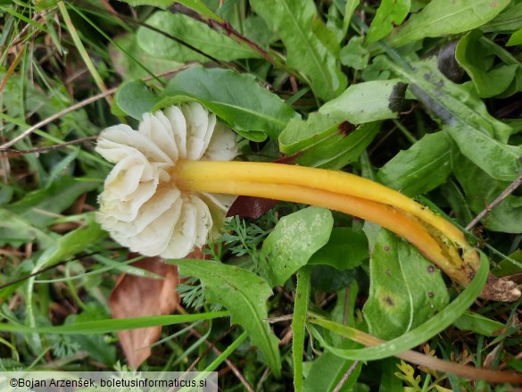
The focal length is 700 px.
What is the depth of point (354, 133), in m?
0.167
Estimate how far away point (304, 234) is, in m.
0.163
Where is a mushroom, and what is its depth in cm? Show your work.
Pixel: (203, 187)
Edge pixels: (96, 148), (514, 284)
Span in pixels = √((514 - 96)² + (284 - 148)²) = 440 px
True span ≈ 10.1 cm
Distance from the camera = focal length × true span / span in pixels = 700 × 10.1 / 440 = 16.1 cm
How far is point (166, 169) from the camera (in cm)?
16.3
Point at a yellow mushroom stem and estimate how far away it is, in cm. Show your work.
Pixel: (343, 201)
Edge pixels: (178, 163), (515, 287)
Span in pixels = √((515 - 178)² + (287 - 163)²) = 359 px
True span ≈ 8.2 cm
Distance from the camera = focal length × true span / span in pixels = 700 × 8.2 / 359 = 16.0 cm
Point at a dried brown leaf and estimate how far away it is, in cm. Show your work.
Pixel: (144, 305)
Edge pixels: (128, 364), (158, 257)
Span in pixels = √((158 - 128)² + (364 - 257)²) = 111 px
True span ≈ 3.0 cm
Distance from the camera = focal length × true span / span in pixels = 700 × 3.0 / 111 = 18.9 cm
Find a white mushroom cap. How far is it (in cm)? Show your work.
Pixel: (152, 186)
Edge pixels: (143, 254), (184, 105)
Span in pixels = √((184 - 143)² + (254 - 105)²) = 155 px
True span ≈ 3.5 cm
Distance from the camera = focal length × true span / span in pixels = 700 × 3.5 / 155 = 15.8 cm
